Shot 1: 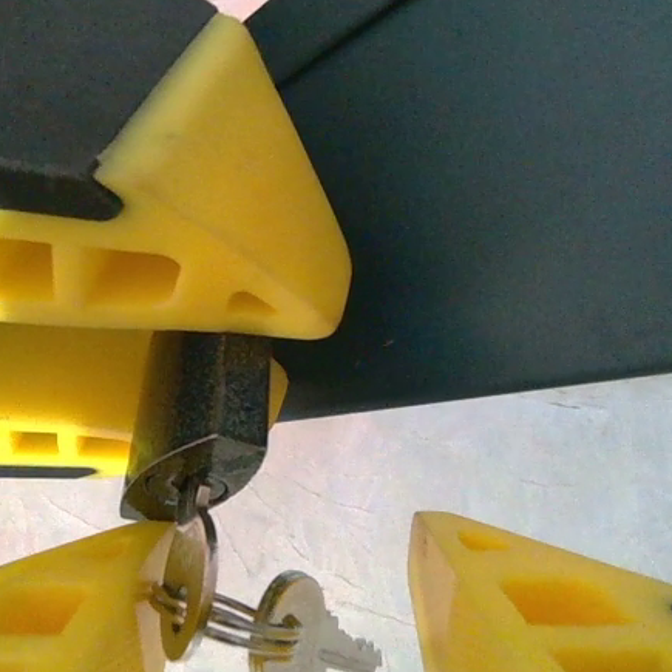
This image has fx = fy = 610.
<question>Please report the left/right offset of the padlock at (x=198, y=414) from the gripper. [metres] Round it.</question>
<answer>0.01 meters to the left</answer>
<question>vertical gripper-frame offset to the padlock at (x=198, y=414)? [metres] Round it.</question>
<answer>0.03 meters up</answer>
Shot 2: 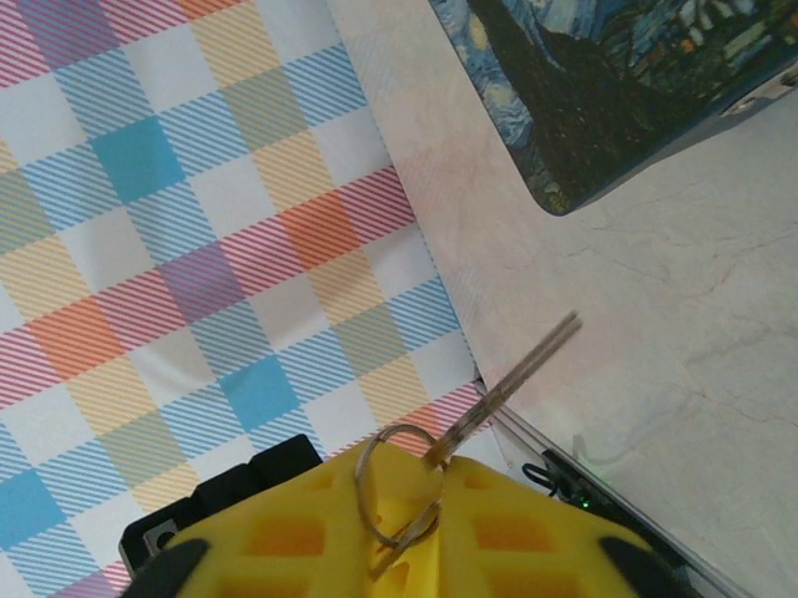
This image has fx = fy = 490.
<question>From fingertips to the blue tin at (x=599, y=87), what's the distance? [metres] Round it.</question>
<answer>0.11 meters</answer>
